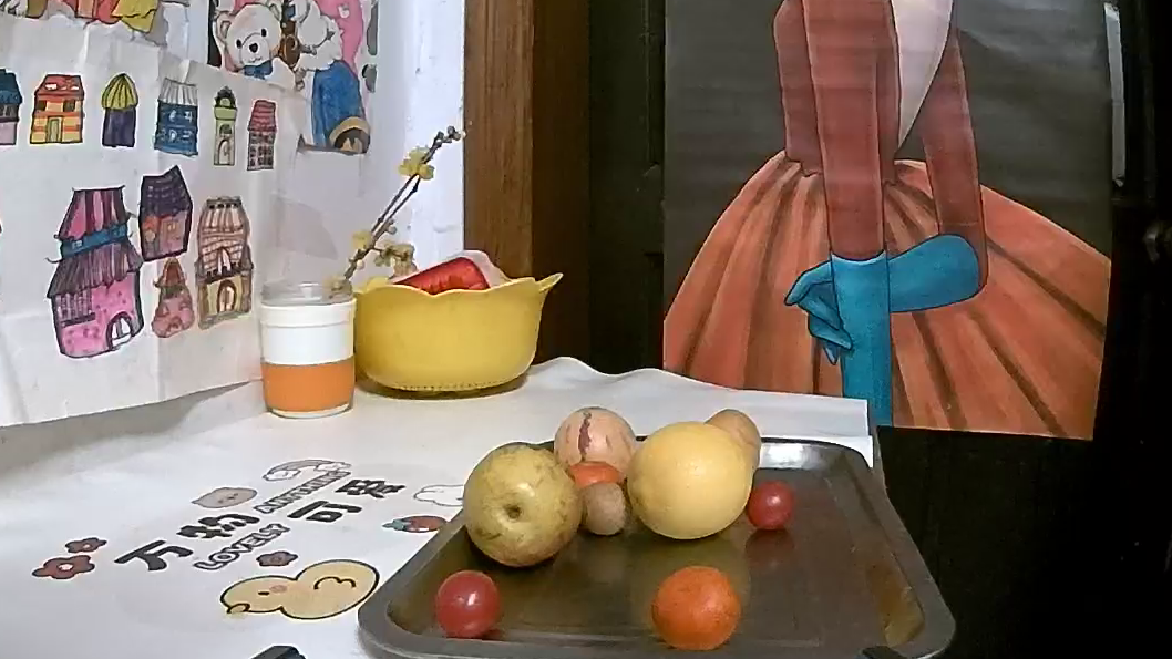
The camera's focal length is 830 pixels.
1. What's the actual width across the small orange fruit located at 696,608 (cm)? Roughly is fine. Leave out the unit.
3
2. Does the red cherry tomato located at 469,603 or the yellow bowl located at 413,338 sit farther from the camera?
yellow bowl
